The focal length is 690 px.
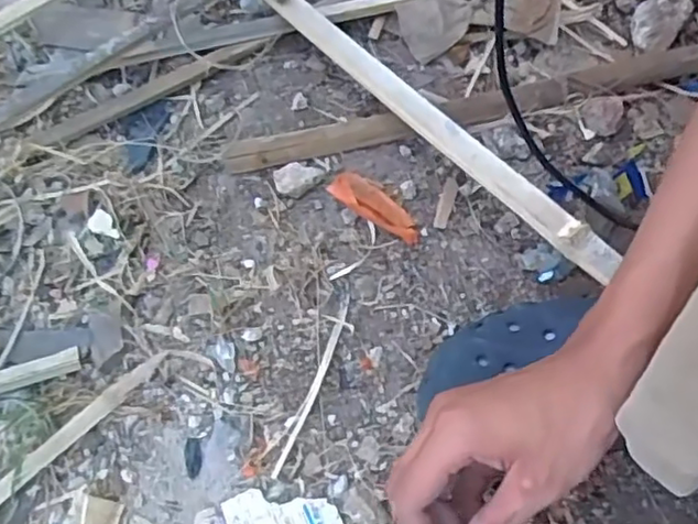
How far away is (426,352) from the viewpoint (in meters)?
0.509

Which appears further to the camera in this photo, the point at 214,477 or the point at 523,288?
the point at 523,288

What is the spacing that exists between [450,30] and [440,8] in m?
0.021

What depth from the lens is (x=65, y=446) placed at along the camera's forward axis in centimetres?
44.8

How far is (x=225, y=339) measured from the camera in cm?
49.9

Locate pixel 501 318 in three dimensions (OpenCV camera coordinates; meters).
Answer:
(0.107, 0.040, 0.481)

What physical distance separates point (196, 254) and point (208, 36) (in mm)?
199

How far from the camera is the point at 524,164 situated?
0.569 m

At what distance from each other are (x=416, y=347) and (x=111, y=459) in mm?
227

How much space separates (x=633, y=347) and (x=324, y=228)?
0.256m

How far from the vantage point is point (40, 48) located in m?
0.601

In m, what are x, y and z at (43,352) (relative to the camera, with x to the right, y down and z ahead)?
(-0.218, 0.065, 0.490)

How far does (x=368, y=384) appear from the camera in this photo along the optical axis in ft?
1.625

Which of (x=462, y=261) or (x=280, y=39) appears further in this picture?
(x=280, y=39)

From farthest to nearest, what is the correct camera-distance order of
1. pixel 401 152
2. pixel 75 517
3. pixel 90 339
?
pixel 401 152 > pixel 90 339 > pixel 75 517

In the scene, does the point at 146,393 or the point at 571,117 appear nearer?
the point at 146,393

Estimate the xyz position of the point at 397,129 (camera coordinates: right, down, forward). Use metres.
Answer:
(0.040, -0.110, 0.568)

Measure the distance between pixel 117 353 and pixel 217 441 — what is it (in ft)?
0.313

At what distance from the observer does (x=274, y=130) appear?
0.582 metres

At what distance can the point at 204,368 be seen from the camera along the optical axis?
49.4 centimetres

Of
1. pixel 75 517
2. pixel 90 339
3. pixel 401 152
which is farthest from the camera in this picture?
pixel 401 152

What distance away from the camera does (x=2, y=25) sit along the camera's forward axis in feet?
1.844

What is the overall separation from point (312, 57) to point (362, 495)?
375 mm
